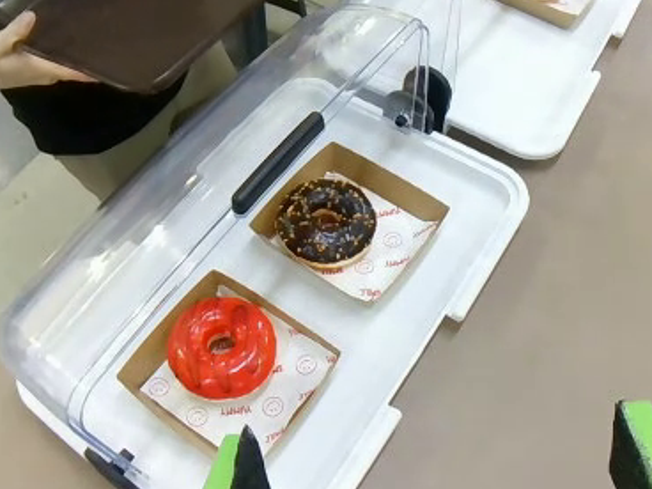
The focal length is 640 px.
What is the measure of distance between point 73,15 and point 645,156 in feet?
2.07

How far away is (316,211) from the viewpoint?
0.60 meters

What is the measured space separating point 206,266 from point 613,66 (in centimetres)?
56.8

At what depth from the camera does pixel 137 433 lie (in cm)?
49.6

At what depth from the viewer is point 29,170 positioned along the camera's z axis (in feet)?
5.46

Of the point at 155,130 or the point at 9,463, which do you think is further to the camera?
the point at 155,130

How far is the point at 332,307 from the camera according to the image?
0.56 metres

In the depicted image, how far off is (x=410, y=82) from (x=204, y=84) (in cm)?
41.6

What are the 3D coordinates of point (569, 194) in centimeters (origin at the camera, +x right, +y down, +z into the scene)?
(25.7, -5.4, 64.4)

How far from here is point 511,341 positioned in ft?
1.83

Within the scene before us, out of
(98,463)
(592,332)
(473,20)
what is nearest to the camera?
(98,463)

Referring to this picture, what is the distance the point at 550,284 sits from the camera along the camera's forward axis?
0.59m

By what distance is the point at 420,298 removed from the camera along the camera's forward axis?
1.867 feet

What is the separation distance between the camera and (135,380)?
51.7 centimetres

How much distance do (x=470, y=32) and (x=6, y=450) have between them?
70.5cm

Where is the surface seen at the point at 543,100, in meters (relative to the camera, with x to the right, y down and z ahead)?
(0.252, -0.170, 0.709)

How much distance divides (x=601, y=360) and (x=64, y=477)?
1.601 ft

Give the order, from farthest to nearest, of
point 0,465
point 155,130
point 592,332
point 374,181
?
point 155,130 → point 374,181 → point 592,332 → point 0,465

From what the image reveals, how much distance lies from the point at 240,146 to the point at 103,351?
0.22 m

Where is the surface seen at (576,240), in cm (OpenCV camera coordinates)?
(25.2, -0.4, 61.5)

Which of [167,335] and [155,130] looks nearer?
[167,335]

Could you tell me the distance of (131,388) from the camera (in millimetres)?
504

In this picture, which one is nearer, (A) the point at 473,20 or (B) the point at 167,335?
(B) the point at 167,335
